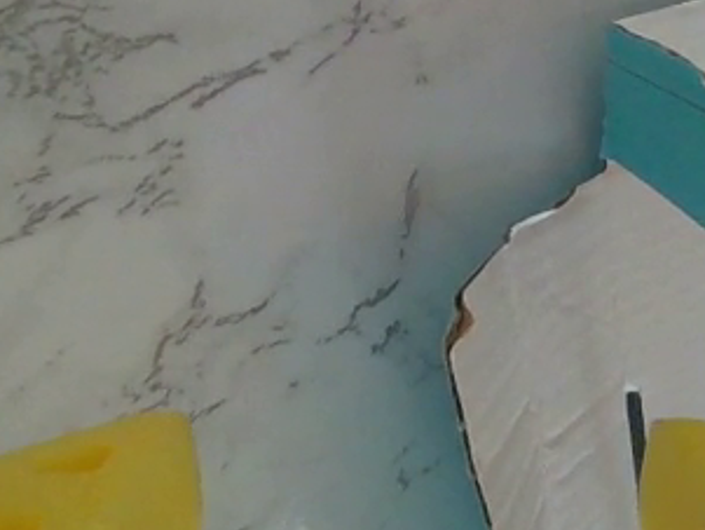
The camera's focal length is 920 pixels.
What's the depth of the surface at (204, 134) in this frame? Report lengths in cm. The range from the camera to the surface at (204, 134) is 12.8 cm.
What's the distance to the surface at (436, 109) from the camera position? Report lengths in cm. Measured from the camera, the surface at (436, 109) is 14.9 cm away.
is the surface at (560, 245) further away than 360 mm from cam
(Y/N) N
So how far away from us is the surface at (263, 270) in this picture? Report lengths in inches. The surface at (263, 270) sits 5.4 in from the camera.
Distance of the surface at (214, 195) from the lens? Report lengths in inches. From the viewpoint of this photo, the surface at (214, 195) is 5.1 in away.
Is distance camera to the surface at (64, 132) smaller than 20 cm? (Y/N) Y
